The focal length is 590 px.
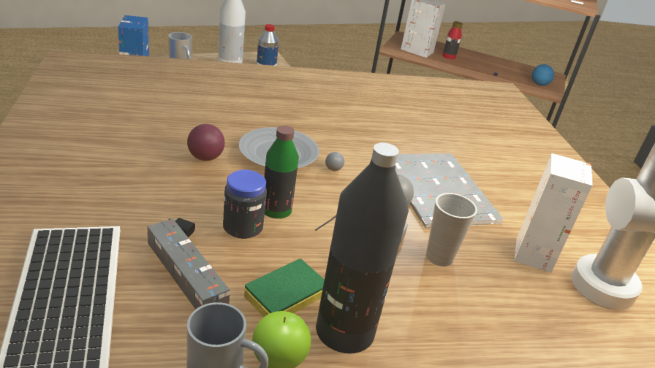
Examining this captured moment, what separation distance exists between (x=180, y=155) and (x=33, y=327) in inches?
19.47

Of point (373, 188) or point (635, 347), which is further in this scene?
point (635, 347)

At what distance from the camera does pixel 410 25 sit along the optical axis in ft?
6.222

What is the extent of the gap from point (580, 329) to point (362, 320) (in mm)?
384

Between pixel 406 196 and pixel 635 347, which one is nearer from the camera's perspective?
pixel 635 347

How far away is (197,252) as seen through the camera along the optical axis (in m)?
0.904

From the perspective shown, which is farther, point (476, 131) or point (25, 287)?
point (476, 131)

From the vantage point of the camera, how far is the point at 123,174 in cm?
110.8

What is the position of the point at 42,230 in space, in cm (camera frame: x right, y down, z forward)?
(-45.0, 7.3, 92.6)

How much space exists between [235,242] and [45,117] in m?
0.558

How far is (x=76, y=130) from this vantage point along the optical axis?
1.214 meters

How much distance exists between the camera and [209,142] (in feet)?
3.737

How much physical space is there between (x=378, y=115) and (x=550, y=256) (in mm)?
593

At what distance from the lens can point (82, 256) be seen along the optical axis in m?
0.890

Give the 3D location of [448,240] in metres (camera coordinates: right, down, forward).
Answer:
(0.201, 0.094, 0.976)

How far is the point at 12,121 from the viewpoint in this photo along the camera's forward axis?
1208 millimetres

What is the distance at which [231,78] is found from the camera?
152.3 cm
